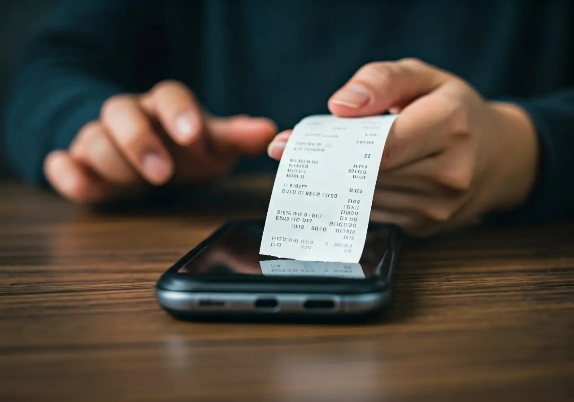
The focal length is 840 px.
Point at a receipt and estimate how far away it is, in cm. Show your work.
Position in the image: (325, 190)
Edges: (295, 258), (356, 118)
Apparent size = √((356 − 295)² + (258 − 118)²) = 153 px
Actual size ≈ 5.3 cm
Depth = focal length × actual size ÷ apparent size = 840 × 5.3 ÷ 153 = 29.1 cm
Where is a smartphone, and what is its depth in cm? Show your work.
Position in the image: (276, 280)
Edges: (157, 281), (393, 274)
Apparent size = √((393 − 157)² + (281 − 274)²) = 236 px
Actual size ≈ 7.1 cm
Depth = focal length × actual size ÷ apparent size = 840 × 7.1 ÷ 236 = 25.3 cm
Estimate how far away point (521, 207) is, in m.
0.405
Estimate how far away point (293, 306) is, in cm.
24.8
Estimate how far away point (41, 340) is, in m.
0.246
